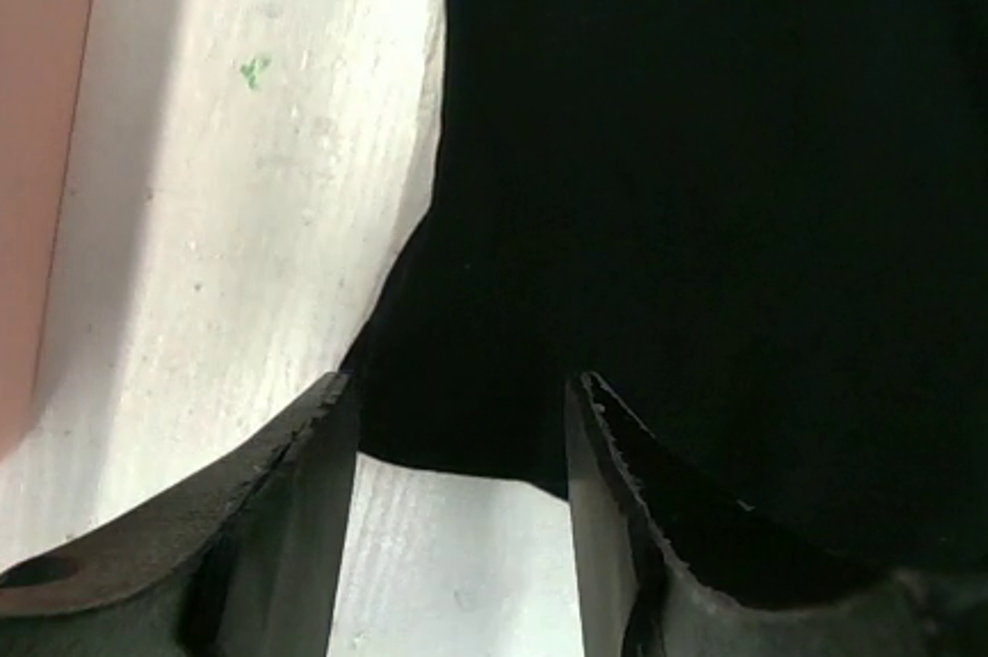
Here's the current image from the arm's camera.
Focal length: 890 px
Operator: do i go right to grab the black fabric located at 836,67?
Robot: Yes
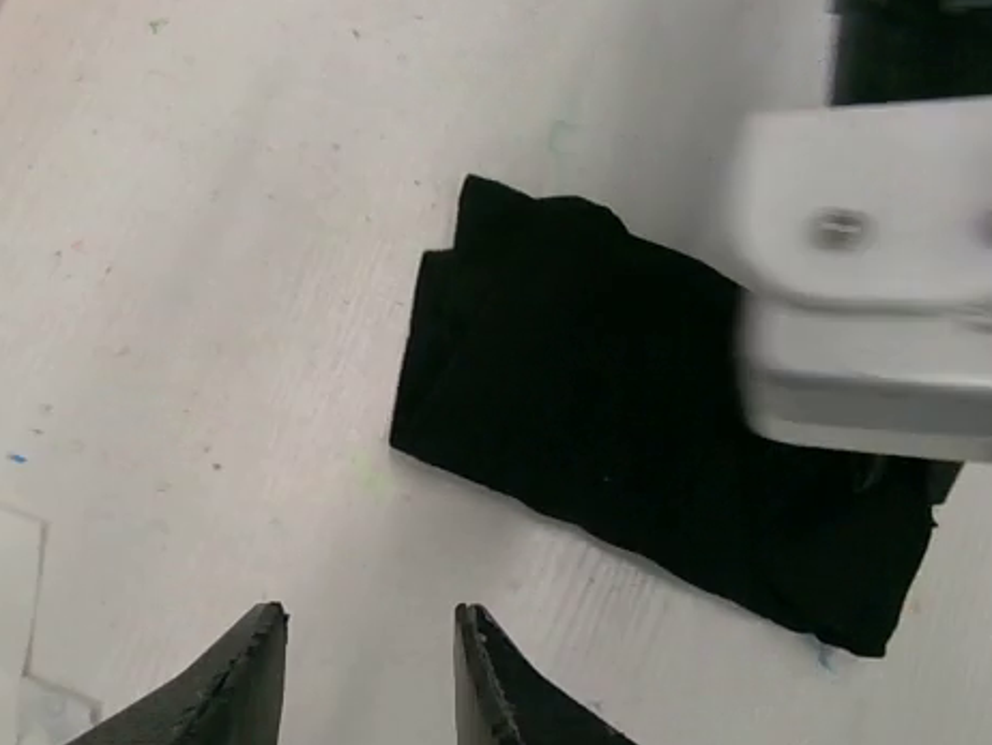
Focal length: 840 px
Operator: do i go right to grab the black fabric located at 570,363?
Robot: Yes
